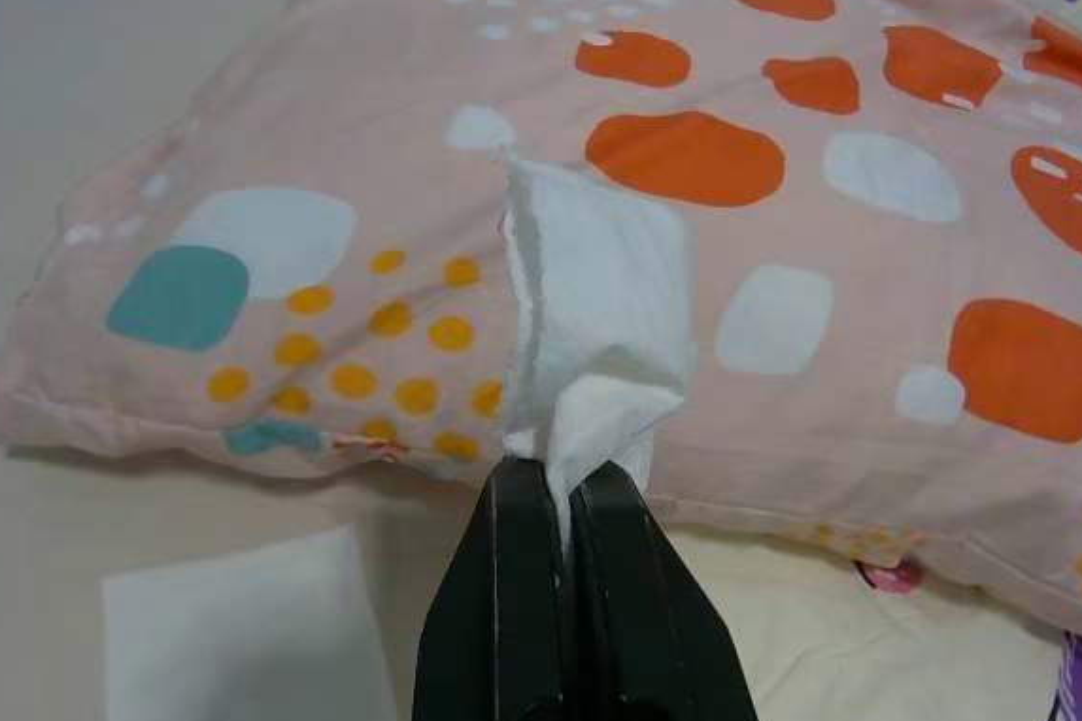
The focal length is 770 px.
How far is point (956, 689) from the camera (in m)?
0.31
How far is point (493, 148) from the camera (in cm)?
29.4
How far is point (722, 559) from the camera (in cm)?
32.0
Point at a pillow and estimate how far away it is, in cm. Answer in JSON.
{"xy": [270, 295], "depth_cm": 28.0}
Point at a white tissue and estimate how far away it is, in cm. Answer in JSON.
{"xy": [597, 253], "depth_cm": 10.4}
